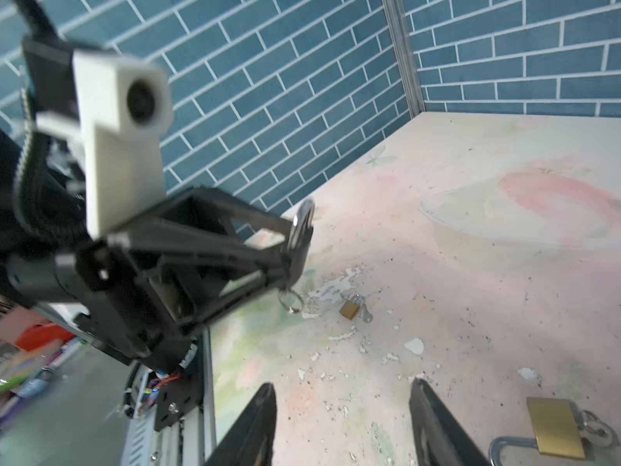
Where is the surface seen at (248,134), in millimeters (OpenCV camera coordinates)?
(-142, -221, 661)

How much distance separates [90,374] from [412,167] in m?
0.767

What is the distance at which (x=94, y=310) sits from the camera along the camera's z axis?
0.147 meters

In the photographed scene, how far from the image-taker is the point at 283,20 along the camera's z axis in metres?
0.606

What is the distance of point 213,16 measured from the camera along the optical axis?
0.566 m

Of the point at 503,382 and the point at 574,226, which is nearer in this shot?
the point at 503,382

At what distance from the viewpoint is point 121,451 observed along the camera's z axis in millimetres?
380

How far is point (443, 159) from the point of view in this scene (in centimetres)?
50.7

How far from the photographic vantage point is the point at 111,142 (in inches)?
5.66

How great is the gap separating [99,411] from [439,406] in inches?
23.70

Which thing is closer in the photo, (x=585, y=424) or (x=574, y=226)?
(x=585, y=424)

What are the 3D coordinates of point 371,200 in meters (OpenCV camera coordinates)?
(0.127, -0.060, 0.527)

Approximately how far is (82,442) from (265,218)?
1.702ft

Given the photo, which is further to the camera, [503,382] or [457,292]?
[457,292]

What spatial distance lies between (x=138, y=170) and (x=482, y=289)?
0.331 m

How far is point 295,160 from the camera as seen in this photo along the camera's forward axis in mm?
723

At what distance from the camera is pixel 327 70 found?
26.43 inches

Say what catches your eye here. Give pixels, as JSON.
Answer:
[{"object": "key ring", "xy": [290, 300]}]
